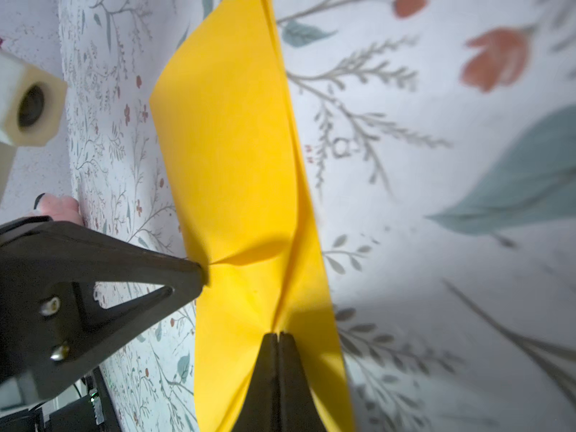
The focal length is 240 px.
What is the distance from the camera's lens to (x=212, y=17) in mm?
108

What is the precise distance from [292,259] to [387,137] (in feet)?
0.166

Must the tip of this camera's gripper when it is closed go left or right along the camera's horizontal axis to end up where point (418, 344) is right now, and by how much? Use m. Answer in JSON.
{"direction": "right", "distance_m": 0.039}

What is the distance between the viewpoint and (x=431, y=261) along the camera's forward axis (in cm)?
6.2

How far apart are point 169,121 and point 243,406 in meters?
0.147

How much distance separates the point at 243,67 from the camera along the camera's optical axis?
0.323 ft

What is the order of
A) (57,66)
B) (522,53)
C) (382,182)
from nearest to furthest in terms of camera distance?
(522,53) → (382,182) → (57,66)

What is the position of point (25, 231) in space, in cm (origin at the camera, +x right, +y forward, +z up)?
(-12.3, 10.9, -0.7)

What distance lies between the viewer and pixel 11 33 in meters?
0.425

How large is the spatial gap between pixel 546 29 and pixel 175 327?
0.214 m

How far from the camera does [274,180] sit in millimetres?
94

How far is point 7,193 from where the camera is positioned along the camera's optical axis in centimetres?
46.2

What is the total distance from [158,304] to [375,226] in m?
0.113

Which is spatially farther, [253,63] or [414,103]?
[253,63]

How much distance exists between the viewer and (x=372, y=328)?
0.245 feet

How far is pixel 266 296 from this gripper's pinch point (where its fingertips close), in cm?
1.9

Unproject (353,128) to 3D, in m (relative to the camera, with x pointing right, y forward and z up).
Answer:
(0.019, 0.072, 0.025)

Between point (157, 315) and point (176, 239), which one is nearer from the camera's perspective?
point (157, 315)

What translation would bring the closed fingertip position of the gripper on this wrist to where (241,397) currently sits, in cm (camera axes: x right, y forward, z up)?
(-2.0, 2.8, -3.8)

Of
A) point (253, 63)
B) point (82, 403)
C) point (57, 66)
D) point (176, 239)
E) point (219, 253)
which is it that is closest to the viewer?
point (253, 63)

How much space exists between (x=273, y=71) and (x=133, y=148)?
175 millimetres

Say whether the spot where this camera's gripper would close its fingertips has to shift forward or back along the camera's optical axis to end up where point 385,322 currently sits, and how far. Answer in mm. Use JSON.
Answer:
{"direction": "back", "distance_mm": 24}

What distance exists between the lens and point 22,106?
9.6cm

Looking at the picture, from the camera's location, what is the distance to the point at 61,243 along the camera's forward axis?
0.104 metres

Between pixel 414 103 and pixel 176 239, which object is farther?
pixel 176 239

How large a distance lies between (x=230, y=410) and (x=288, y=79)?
15.3cm

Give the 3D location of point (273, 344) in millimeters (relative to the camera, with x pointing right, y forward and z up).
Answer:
(-5, 86, -42)
